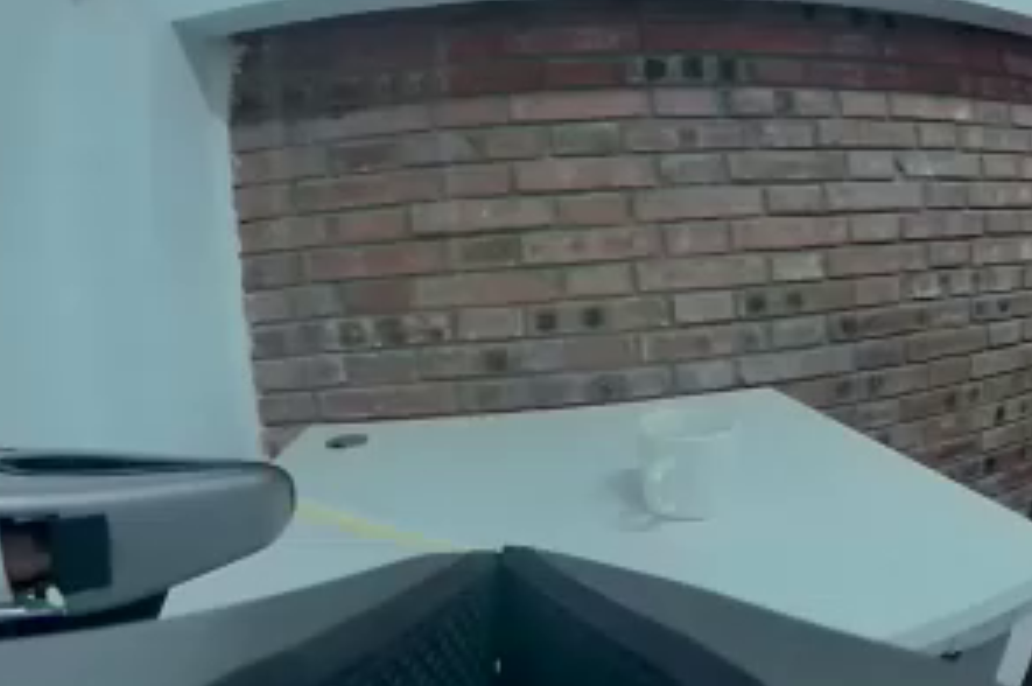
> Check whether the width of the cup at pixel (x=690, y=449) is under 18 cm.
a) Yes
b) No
a
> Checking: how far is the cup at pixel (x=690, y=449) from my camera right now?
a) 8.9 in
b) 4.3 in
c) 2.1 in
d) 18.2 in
d
